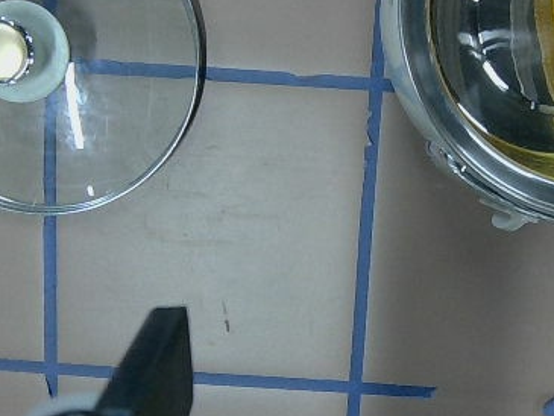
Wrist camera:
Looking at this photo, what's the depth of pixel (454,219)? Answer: 520 mm
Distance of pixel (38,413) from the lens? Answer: 583 mm
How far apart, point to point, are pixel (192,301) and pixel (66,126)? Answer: 161 mm
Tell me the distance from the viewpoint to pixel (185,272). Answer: 554 mm
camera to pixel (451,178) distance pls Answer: 514 mm
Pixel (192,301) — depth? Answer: 558 mm
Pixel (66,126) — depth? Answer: 539 mm
